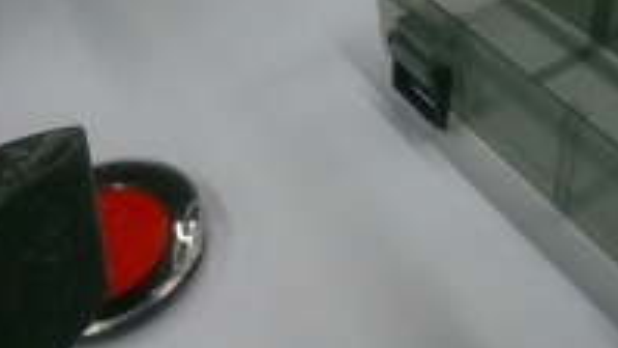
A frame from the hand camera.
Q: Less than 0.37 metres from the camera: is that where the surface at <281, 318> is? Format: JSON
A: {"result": true}
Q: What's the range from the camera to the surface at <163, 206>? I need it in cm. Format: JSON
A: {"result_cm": 20.6}
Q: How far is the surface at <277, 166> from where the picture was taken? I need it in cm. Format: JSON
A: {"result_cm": 22.1}
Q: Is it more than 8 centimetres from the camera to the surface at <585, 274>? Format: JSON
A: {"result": true}
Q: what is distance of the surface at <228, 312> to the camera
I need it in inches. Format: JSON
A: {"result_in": 7.4}
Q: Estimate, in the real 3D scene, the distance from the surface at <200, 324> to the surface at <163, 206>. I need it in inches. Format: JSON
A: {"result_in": 1.5}
